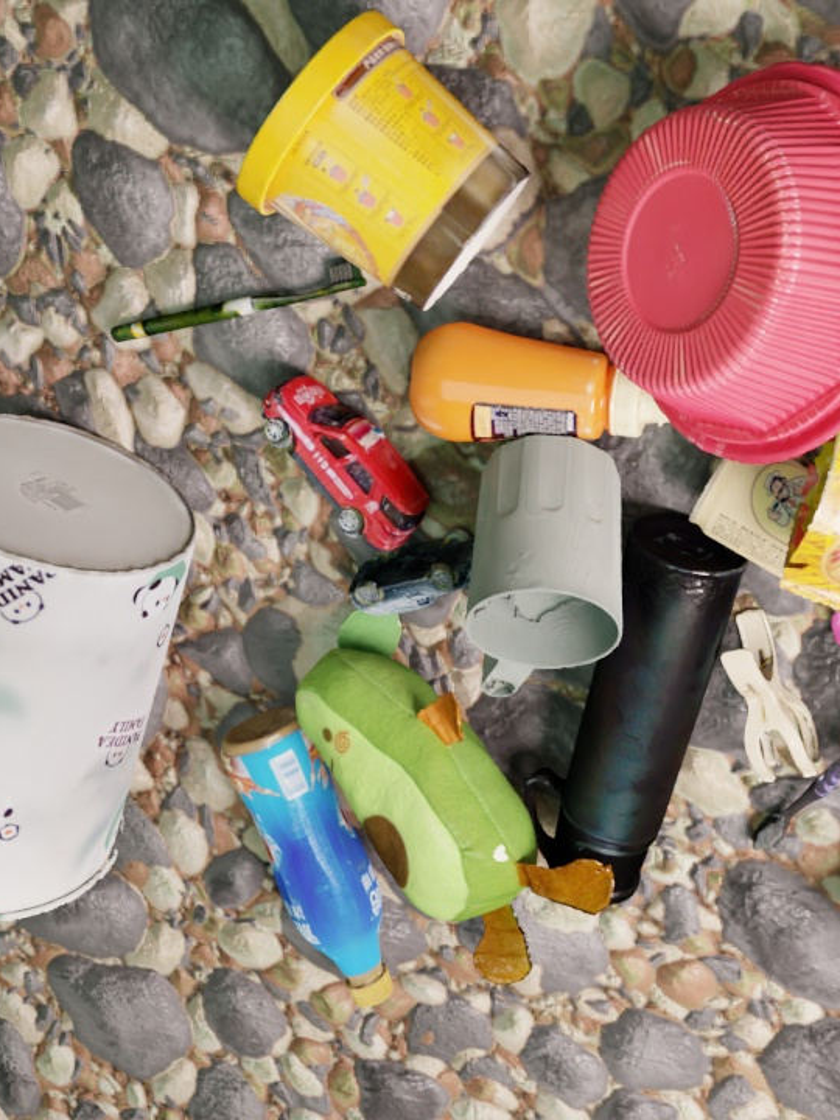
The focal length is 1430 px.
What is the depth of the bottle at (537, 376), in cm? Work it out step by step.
Opposite edges: (408, 402), (653, 398)
True size ≈ 13.6 cm
Size in the image = √((653 − 408)² + (402 − 398)²) = 245 px
Distance = focal length × true size / size in the image = 1430 × 13.6 / 245 = 79.4 cm
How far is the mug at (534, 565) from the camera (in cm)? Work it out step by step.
Opposite edges: (510, 441), (513, 693)
True size ≈ 14.0 cm
Size in the image = √((513 − 510)² + (693 − 441)²) = 252 px
Distance = focal length × true size / size in the image = 1430 × 14.0 / 252 = 79.4 cm
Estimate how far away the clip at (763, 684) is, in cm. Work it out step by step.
Opposite edges: (752, 606), (797, 776)
True size ≈ 10.1 cm
Size in the image = √((797 − 752)² + (776 − 606)²) = 176 px
Distance = focal length × true size / size in the image = 1430 × 10.1 / 176 = 82.1 cm
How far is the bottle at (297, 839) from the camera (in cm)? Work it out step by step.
Opposite edges: (255, 717), (380, 1004)
True size ≈ 21.5 cm
Size in the image = √((380 − 255)² + (1004 − 717)²) = 313 px
Distance = focal length × true size / size in the image = 1430 × 21.5 / 313 = 98.2 cm
